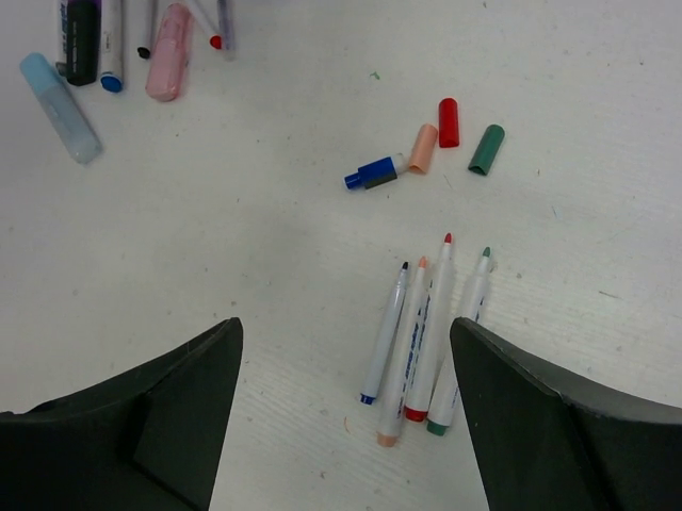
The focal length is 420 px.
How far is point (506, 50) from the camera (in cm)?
27.8
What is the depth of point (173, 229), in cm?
30.8
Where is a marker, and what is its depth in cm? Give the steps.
Position in the image: (391, 313)
Edge pixels: (366, 404), (406, 262)
Size in pixels = √((406 - 366)² + (404 - 262)²) = 148 px
True size ≈ 8.8 cm
Depth = focal length · true size / size in pixels = 420 · 8.8 / 148 = 25.0 cm
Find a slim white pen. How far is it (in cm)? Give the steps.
Position in the image: (437, 324)
Edge pixels: (415, 421), (452, 245)
Size in pixels = √((452 - 415)² + (421 - 245)²) = 180 px
True size ≈ 10.6 cm
Depth = focal length · true size / size in pixels = 420 · 10.6 / 180 = 24.7 cm
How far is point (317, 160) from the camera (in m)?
0.29
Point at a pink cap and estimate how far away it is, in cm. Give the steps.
Position in the image: (172, 48)
Edge pixels: (153, 48), (187, 56)
Size in pixels = √((187 - 153)² + (56 - 48)²) = 35 px
True size ≈ 2.7 cm
Depth = focal length · true size / size in pixels = 420 · 2.7 / 35 = 32.4 cm
